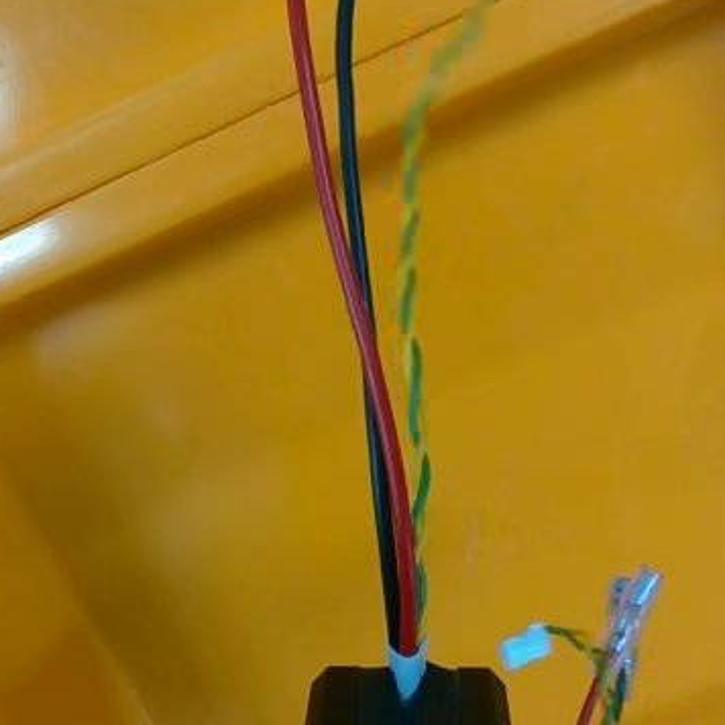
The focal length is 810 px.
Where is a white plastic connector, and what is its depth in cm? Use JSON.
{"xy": [536, 642], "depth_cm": 28.5}
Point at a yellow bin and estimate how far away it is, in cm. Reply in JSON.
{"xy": [673, 235], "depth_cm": 25.4}
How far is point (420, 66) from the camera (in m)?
0.179
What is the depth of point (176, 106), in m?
0.182
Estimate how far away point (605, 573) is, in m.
0.280
